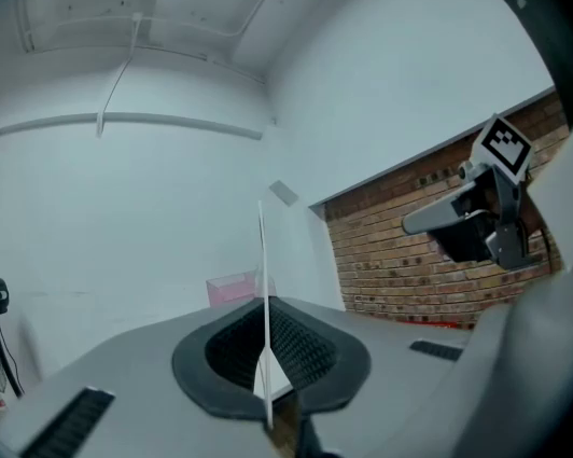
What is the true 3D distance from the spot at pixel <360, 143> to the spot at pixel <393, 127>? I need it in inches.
They're about 7.9 inches apart.
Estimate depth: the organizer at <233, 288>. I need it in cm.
The camera is 82.2 centimetres from the organizer at <233, 288>.
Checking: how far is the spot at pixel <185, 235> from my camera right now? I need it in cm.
Roughly 77.0 centimetres.
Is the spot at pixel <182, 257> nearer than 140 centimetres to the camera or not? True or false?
True
